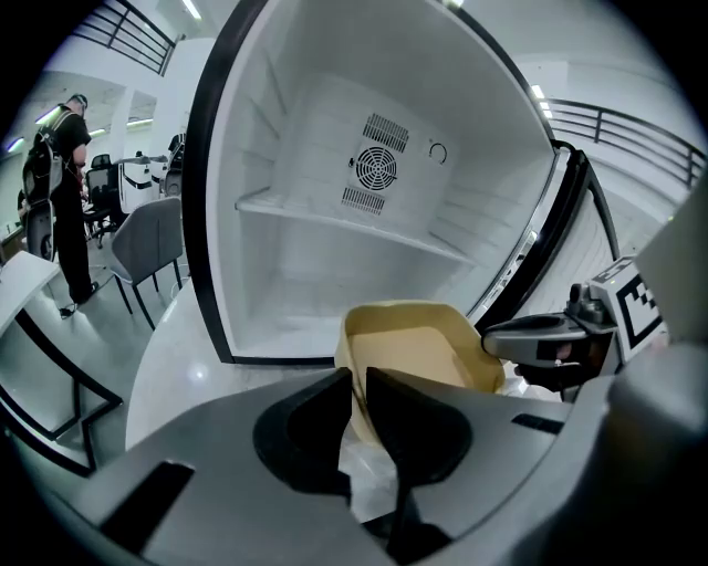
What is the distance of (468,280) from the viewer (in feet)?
0.906

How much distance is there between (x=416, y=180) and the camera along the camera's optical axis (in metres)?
0.309

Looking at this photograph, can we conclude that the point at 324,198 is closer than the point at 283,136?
No

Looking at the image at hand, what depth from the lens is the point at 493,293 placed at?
23.9 centimetres

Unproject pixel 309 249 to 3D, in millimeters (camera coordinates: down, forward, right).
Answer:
(-75, 342, -100)

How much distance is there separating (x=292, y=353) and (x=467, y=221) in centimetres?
37.9

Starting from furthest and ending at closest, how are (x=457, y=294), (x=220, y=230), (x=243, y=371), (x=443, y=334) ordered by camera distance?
(x=457, y=294) → (x=243, y=371) → (x=443, y=334) → (x=220, y=230)

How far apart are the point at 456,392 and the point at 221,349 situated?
24.4 cm

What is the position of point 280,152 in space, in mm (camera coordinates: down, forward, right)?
(-217, 217, -124)

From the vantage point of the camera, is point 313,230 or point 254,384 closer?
point 254,384

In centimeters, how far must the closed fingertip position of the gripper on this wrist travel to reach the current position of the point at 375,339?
4.5

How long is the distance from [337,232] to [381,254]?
120mm

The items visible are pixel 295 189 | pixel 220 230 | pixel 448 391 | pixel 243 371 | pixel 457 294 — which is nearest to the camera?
pixel 448 391

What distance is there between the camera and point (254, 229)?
19.1cm

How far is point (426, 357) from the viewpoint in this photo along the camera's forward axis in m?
0.160

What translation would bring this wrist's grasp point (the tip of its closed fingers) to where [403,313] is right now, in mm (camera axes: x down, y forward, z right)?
(-24, 52, 39)

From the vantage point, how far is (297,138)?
0.216 metres

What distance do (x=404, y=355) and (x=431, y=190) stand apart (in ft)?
1.155

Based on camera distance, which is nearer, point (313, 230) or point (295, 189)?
point (295, 189)

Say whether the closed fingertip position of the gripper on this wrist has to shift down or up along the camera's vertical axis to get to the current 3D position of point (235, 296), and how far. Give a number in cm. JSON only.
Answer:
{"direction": "up", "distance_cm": 4.0}

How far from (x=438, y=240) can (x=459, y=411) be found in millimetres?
360

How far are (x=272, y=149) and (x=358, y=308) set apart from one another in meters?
0.243

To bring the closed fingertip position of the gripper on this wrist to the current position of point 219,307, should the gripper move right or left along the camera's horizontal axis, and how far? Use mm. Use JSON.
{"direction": "left", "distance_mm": 143}

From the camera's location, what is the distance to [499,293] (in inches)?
9.14

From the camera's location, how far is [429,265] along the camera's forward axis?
364 mm

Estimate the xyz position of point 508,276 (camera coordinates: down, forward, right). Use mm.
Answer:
(-13, 220, 250)

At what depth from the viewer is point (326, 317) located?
28.1 centimetres
